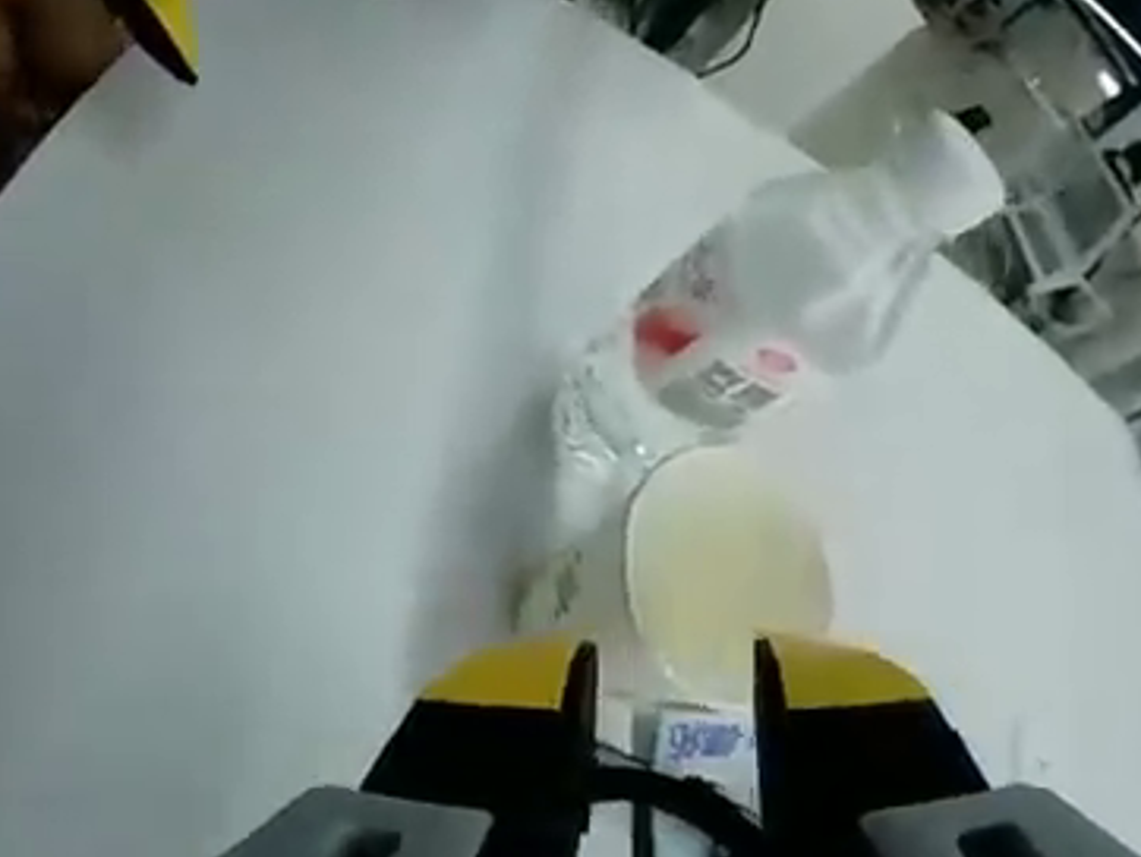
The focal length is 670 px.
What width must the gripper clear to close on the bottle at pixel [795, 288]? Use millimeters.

Roughly 53 mm.

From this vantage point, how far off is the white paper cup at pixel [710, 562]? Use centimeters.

Roughly 16.8 cm.

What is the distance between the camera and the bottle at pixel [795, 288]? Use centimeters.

Roughly 17.6 cm.

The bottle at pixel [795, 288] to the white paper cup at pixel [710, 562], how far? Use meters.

Roughly 0.076 m.

